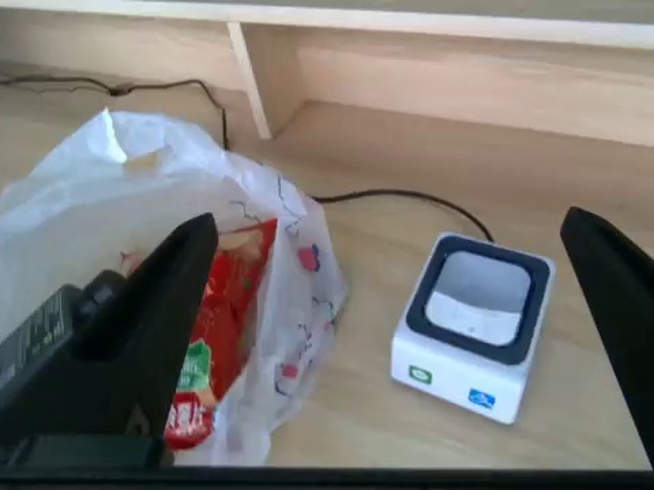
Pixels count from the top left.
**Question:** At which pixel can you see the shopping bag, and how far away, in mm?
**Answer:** (87, 191), 393 mm

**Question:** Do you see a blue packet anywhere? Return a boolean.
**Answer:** false

